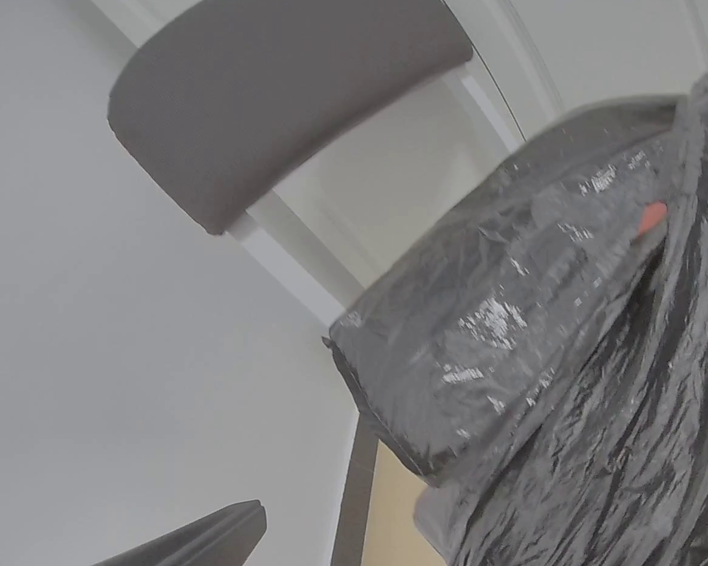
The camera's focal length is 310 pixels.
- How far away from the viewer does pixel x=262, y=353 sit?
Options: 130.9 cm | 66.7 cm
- 66.7 cm
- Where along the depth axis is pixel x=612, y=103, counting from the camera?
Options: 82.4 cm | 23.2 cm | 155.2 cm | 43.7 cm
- 23.2 cm
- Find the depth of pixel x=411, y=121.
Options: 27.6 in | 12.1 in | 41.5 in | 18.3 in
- 18.3 in
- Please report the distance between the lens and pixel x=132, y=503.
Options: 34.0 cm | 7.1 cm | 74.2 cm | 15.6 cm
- 34.0 cm
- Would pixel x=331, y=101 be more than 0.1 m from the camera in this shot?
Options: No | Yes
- Yes
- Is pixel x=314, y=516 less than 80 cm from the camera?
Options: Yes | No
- Yes
